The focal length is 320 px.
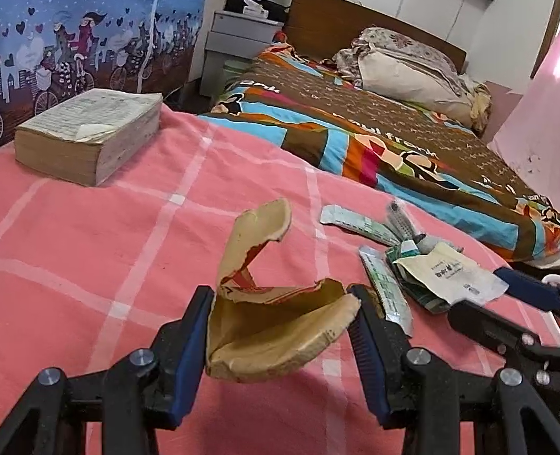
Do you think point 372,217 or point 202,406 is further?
point 372,217

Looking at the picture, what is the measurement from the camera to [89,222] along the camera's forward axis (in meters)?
0.175

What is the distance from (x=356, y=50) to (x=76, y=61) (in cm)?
165.4

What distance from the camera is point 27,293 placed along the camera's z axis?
0.125 m

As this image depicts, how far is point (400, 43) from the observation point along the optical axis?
67.47 inches

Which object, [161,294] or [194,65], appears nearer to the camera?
[161,294]

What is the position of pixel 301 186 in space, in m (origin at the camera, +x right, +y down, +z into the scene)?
(0.018, -0.035, 0.276)

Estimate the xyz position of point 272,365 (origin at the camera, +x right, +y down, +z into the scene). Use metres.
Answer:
(-0.002, 0.040, 0.087)

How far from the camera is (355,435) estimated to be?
0.396 ft

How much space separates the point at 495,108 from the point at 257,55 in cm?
156.5

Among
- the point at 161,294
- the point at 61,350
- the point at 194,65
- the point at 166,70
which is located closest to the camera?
the point at 61,350

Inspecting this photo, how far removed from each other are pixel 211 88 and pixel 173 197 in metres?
1.978

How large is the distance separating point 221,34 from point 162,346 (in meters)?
2.115

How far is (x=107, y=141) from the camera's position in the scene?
0.654 ft

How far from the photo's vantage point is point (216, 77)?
1.900 m

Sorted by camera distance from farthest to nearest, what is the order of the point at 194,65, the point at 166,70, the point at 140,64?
1. the point at 194,65
2. the point at 166,70
3. the point at 140,64

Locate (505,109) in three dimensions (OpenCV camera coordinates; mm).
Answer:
(1424, -727, 1574)

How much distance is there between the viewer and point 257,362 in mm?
90

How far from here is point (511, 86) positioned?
59.66 inches

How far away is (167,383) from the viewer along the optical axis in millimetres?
70

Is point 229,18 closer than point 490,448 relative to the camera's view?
No

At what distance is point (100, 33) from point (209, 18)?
4.145 feet

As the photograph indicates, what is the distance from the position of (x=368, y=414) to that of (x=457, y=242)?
22.4cm
